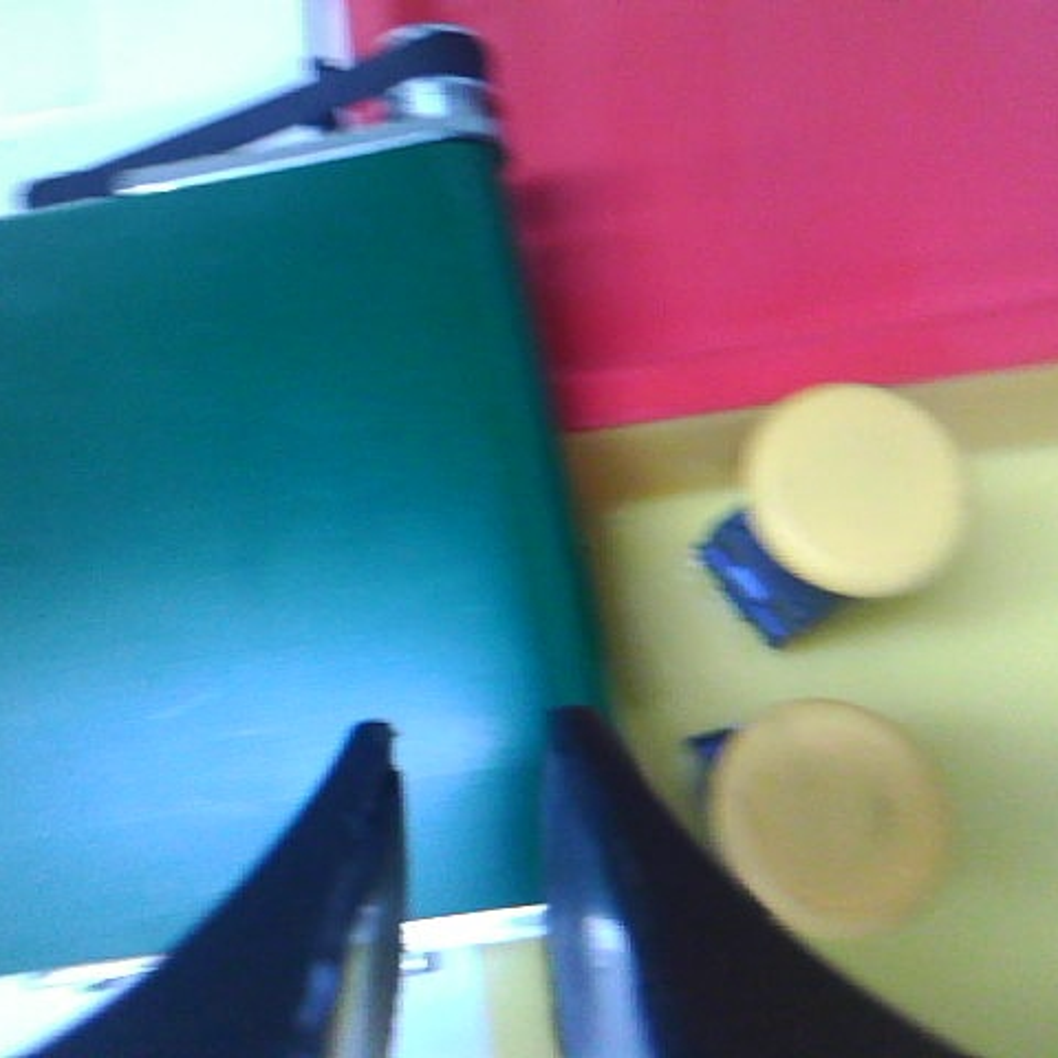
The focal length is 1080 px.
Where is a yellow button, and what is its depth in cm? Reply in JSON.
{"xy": [856, 483], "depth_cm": 19.1}
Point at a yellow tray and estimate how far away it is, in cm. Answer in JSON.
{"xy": [1032, 666], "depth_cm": 25.5}
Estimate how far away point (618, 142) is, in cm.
30.0
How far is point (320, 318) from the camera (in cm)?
21.7
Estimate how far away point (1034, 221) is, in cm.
28.4
